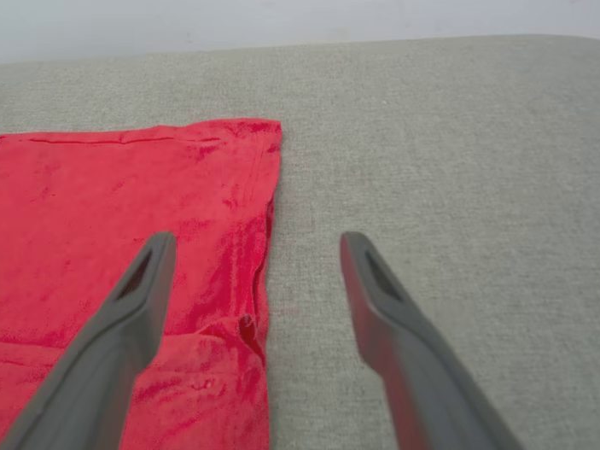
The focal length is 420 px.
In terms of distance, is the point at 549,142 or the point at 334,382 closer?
the point at 334,382

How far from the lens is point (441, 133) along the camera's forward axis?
0.28 m

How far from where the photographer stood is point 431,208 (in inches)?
9.48

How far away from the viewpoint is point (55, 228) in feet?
0.74

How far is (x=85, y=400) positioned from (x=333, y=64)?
1.145ft

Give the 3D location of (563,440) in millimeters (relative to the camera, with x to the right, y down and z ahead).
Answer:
(102, 83, 170)

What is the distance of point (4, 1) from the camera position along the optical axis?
486mm

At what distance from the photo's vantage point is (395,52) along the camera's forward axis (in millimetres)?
379

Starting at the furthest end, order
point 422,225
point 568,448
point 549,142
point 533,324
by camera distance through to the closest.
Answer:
point 549,142
point 422,225
point 533,324
point 568,448

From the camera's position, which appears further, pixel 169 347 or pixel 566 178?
pixel 566 178

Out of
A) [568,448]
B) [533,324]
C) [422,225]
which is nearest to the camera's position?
[568,448]

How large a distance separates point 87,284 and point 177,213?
6.1 cm

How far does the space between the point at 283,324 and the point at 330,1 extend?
0.46 m

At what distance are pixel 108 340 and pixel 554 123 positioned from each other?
0.32 meters

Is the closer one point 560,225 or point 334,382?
point 334,382

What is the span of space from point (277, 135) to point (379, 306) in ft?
0.68

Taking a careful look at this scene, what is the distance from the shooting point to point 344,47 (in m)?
0.39

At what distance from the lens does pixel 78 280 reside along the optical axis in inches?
7.99

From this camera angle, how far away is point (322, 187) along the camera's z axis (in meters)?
0.25

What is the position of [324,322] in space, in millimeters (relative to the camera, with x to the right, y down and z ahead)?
(11, 45, 194)

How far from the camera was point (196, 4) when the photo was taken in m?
0.51

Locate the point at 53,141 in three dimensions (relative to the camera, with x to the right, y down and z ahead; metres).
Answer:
(-0.176, -0.060, 0.279)
